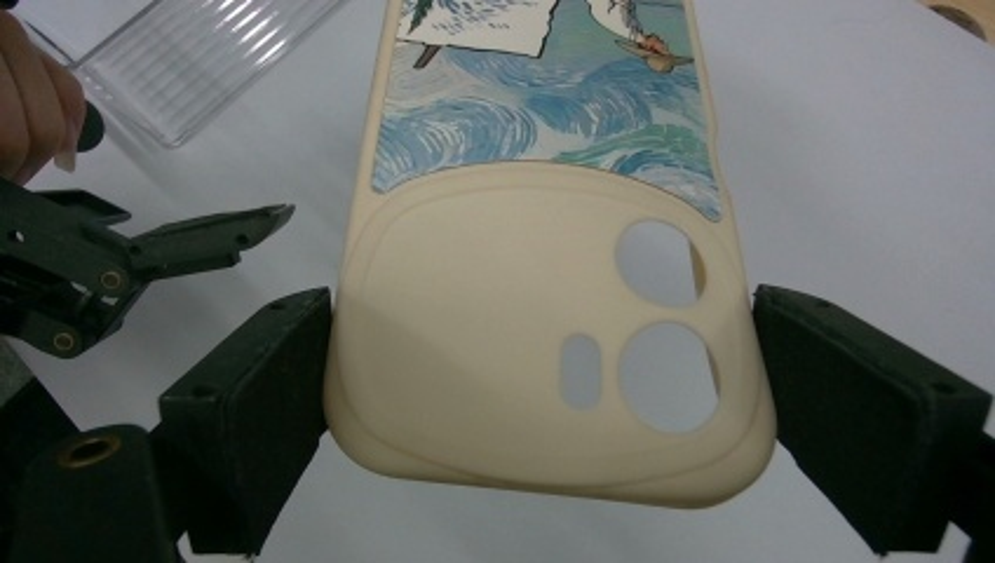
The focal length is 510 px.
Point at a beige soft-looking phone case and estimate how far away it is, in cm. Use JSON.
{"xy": [540, 146], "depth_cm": 9.0}
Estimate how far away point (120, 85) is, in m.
0.312
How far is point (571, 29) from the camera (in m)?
0.103
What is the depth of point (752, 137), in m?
0.289
